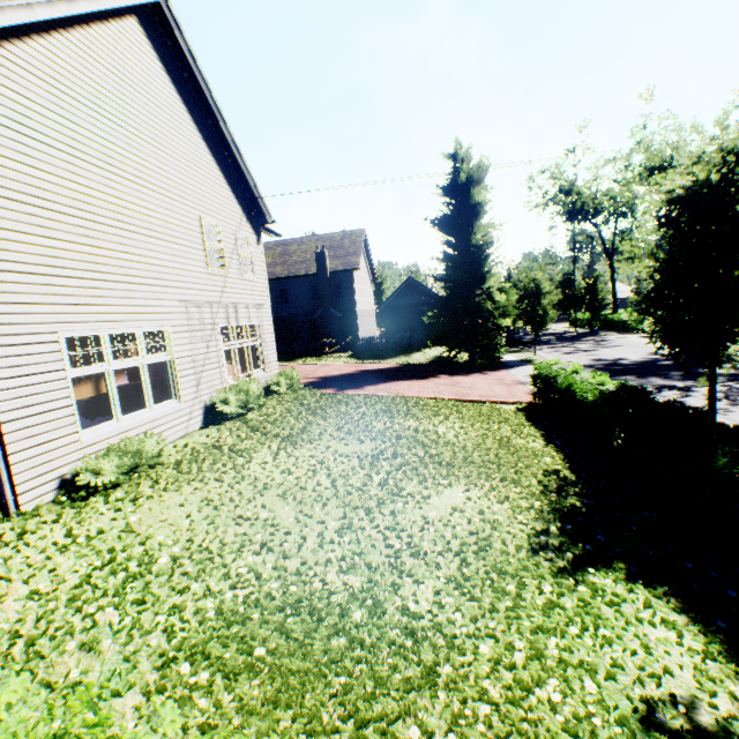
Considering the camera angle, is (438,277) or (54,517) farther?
(438,277)

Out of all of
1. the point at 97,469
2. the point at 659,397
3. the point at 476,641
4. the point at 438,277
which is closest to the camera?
the point at 476,641

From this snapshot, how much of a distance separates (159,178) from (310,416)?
7.48 metres

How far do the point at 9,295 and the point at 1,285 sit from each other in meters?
0.16

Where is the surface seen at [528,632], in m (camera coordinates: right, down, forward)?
(1.77, 2.93, 4.12)

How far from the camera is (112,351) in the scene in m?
7.94

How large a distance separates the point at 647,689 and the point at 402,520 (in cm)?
351

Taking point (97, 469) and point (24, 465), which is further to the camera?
point (97, 469)

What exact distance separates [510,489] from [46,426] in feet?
28.1

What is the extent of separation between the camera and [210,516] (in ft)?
20.1

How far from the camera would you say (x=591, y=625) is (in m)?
4.22

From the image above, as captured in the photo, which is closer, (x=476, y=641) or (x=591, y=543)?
(x=476, y=641)

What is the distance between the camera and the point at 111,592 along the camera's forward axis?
179 inches

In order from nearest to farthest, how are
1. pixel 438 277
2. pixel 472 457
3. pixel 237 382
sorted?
pixel 472 457 → pixel 237 382 → pixel 438 277

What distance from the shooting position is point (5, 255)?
5.86m

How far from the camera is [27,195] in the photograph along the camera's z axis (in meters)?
6.24

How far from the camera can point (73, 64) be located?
7250mm

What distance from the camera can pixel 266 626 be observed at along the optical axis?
13.4 feet

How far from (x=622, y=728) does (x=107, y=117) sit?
492 inches

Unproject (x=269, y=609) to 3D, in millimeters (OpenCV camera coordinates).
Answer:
(-1170, 2807, 4328)

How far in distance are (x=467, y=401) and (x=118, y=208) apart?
12908 mm

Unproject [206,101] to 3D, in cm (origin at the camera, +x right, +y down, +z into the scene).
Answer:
(-501, -824, 1134)

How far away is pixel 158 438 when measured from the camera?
8047 mm
